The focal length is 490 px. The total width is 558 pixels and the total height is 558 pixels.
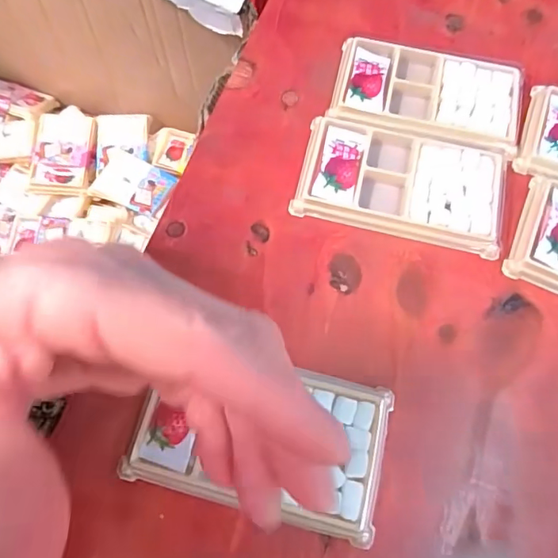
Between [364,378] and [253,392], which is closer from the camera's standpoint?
[253,392]

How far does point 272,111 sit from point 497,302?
20.6cm

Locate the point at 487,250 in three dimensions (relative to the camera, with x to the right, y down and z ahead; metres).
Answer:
(0.136, -0.019, 0.320)

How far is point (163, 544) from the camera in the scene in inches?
10.30

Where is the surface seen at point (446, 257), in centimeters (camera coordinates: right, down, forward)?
(11.1, -1.4, 32.5)

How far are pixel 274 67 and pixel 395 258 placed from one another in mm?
179

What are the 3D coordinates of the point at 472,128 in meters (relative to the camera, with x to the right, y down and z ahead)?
(0.140, -0.109, 0.349)

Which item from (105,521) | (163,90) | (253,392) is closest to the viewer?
(253,392)

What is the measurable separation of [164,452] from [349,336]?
124mm

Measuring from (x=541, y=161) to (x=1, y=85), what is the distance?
0.771 metres

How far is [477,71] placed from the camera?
36.8cm

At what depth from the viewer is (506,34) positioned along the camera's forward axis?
0.403 meters

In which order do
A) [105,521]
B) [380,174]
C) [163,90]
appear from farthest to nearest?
[163,90] > [380,174] > [105,521]

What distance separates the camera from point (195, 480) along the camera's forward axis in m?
0.261

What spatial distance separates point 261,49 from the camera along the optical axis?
381 millimetres

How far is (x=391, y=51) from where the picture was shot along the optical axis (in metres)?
0.375

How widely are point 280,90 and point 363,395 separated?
23.0cm

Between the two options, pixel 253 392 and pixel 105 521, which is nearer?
pixel 253 392

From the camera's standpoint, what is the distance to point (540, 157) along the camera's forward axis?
13.45 inches

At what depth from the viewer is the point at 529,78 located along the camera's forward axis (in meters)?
0.377

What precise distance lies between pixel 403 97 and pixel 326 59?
67 mm

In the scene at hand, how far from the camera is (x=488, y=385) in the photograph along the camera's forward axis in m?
0.294

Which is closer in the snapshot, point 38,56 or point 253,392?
point 253,392
